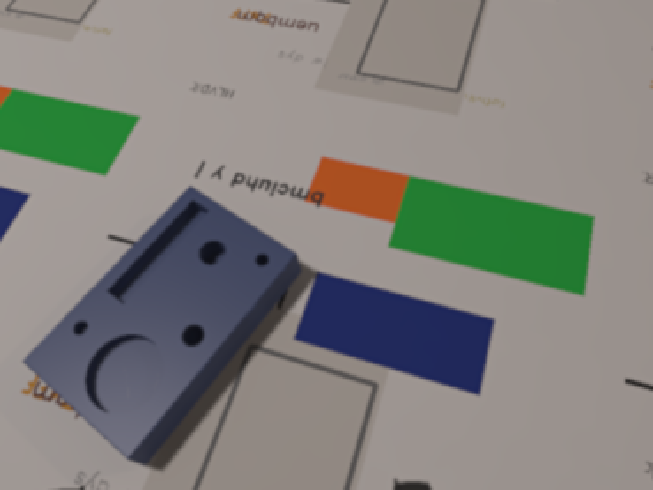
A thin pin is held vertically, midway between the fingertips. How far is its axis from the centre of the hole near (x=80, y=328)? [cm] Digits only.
10.4
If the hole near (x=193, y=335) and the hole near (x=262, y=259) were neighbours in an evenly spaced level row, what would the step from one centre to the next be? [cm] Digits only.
4.0
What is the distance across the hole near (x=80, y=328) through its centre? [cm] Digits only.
0.6
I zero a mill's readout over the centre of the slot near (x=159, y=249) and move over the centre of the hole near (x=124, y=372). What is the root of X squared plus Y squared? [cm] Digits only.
5.1
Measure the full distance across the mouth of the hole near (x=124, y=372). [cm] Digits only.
3.0
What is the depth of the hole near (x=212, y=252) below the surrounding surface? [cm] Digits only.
1.1
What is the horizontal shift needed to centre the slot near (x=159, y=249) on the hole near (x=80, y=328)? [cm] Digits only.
4.3
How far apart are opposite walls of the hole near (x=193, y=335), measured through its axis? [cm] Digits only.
0.9
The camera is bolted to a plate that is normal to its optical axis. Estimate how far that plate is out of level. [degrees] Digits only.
28
